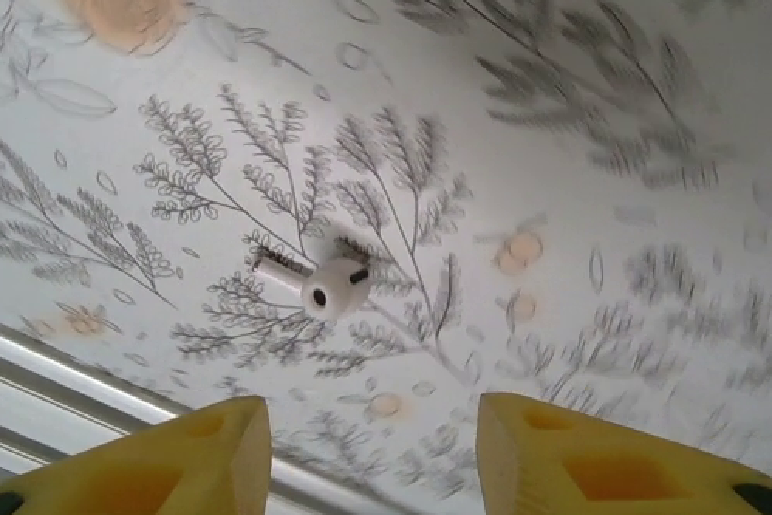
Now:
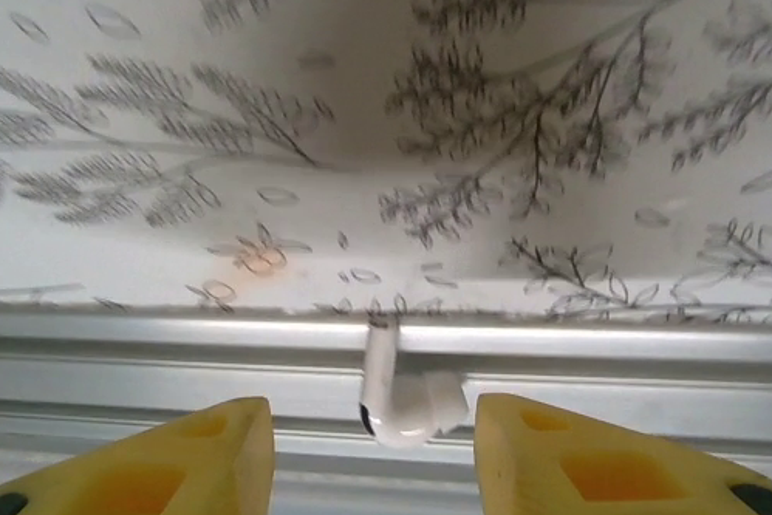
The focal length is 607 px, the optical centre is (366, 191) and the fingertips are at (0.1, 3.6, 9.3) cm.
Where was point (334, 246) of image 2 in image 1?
[133, 337]
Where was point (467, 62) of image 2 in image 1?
[255, 289]
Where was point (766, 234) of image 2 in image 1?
[339, 424]
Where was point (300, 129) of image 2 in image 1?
[161, 275]
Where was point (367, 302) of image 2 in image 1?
[130, 375]
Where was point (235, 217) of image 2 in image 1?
[92, 295]
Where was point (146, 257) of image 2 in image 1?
[12, 287]
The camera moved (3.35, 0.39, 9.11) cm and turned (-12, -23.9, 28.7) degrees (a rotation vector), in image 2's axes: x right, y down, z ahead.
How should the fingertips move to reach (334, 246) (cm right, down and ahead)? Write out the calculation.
In image 1: (133, 337)
Lens distortion: small
Without the rotation = (133, 337) rotated by (12, 23.9, -28.7) degrees = (450, 232)
Parallax in x = 450 - 334 = 116 px
Pixels from centre = 450 - 366 = 84 px
Depth = (focal length * move right - pixels from centre * move ahead) / parallax = (607 * 3.35 - 84 * 9.11) / 116 = (2033.45 - 765.24) / 116 = 1268.21 / 116 = 10.9 cm
Right of the camera = (x - centre x) * depth / focal length = (334 - 366) * 10.9 / 607 = -0.6 cm
Down from the camera = (y - centre y) * depth / focal length = (246 - 191) * 10.9 / 607 = 1.0 cm
Offset = (right, down, depth) - fingertips = (-0.6, 1.0, 10.9) - (0.1, 3.6, 9.3) = (-0.7, -2.6, 1.6) cm
If I closed now, would that point be between the fingertips? no
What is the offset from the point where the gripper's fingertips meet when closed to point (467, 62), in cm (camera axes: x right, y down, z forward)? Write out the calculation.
In image 1: (255, 289)
Lens distortion: small
Without the rotation = (255, 289) rotated by (12, 23.9, -28.7) degrees = (532, 143)
Parallax in y = 143 - 62 = 81 px
Pixels from centre = 143 - 191 = -48 px
Depth = (focal length * move down - pixels from centre * move ahead) / parallax = (607 * 0.39 - (-48) * 9.11) / 81 = (236.73 - (-437.28)) / 81 = 674.01 / 81 = 8.3 cm
Right of the camera = (x - centre x) * depth / focal length = (467 - 366) * 8.3 / 607 = 1.4 cm
Down from the camera = (y - centre y) * depth / focal length = (62 - 191) * 8.3 / 607 = -1.8 cm
Offset = (right, down, depth) - fingertips = (1.4, -1.8, 8.3) - (0.1, 3.6, 9.3) = (1.3, -5.4, -1.0) cm
If I closed now, would that point be between the fingertips? no
